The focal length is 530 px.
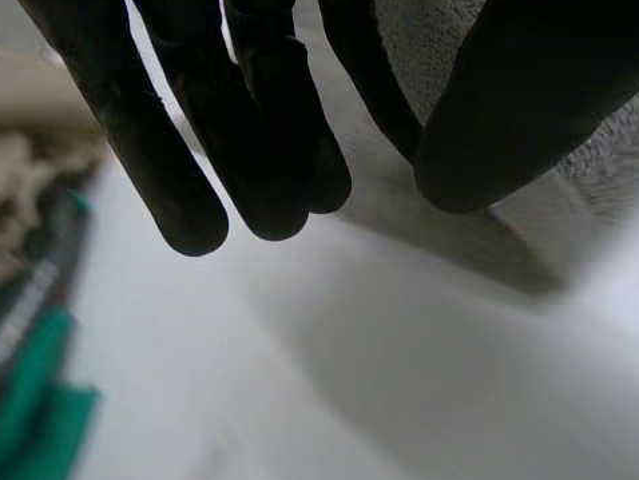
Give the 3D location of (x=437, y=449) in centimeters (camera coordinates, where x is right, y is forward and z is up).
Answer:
(4.3, 19.0, -7.7)

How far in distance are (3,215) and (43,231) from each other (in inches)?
0.95

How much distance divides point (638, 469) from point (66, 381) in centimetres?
26.7

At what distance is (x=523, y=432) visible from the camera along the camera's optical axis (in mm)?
180

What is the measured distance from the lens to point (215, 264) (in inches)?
11.03

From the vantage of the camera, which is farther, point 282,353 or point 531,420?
point 282,353

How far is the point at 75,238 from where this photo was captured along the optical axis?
0.349m

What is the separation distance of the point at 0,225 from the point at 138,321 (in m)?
0.116

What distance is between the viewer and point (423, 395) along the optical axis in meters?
0.202

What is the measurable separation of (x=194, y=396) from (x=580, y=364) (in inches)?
6.63

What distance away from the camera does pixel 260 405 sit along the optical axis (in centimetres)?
22.9

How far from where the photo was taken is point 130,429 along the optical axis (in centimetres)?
25.7

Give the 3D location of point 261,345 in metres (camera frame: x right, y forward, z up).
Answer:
(-0.027, 0.244, -0.049)

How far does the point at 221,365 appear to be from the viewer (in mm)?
249

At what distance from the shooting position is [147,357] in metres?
0.272

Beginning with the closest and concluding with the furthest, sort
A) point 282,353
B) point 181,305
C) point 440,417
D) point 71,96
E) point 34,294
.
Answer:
point 440,417 → point 282,353 → point 181,305 → point 34,294 → point 71,96

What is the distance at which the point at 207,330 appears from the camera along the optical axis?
262 mm

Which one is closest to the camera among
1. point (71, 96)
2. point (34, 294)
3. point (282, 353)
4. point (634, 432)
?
point (634, 432)

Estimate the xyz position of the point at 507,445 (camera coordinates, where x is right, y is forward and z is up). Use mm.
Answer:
(66, 181, -72)

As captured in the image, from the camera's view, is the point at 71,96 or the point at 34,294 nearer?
the point at 34,294

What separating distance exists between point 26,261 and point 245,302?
165 mm

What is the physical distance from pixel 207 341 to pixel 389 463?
0.109m

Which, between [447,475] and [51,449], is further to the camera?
[51,449]
